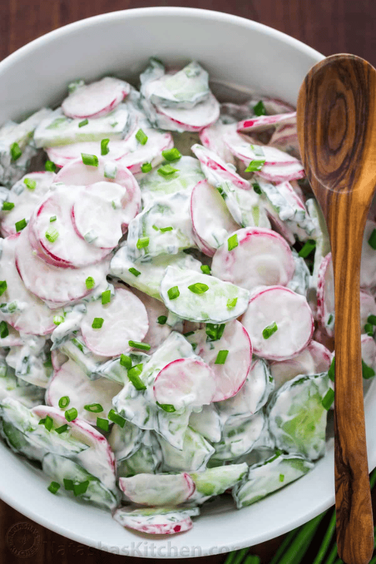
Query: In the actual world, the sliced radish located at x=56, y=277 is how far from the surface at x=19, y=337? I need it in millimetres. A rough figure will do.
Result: 30 mm
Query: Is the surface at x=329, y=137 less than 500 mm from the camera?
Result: Yes.
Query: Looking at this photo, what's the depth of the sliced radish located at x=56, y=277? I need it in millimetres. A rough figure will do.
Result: The camera is 329 mm from the sliced radish located at x=56, y=277.
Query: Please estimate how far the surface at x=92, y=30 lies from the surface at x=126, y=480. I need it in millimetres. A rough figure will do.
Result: About 179 mm, straight-line.
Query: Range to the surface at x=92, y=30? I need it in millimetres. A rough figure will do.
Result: 347 mm, roughly.
